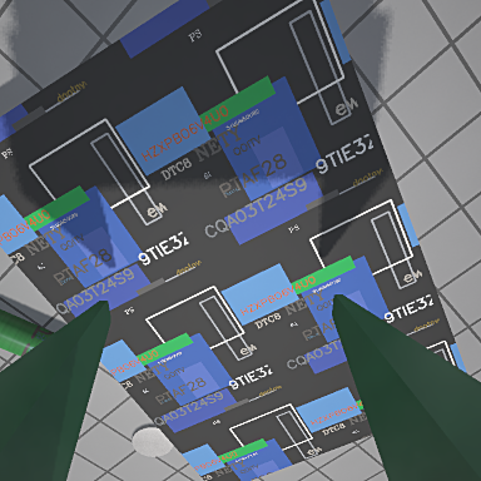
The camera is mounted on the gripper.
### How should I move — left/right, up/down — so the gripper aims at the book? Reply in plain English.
Jog 0.3 cm to the left and 2.5 cm up.

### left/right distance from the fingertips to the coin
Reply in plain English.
It comes to 3.9 cm to the left.

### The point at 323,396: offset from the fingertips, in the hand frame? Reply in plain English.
Looks like 5.2 cm to the right, 6.8 cm down and 2.3 cm forward.

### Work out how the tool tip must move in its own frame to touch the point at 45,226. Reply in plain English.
Roughly 6.9 cm to the left, 2.5 cm up and 1.9 cm forward.

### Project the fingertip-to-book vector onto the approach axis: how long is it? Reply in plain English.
Around 2.1 cm to go.

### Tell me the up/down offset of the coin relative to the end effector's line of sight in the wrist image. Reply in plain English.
Offset is 12.0 cm down.

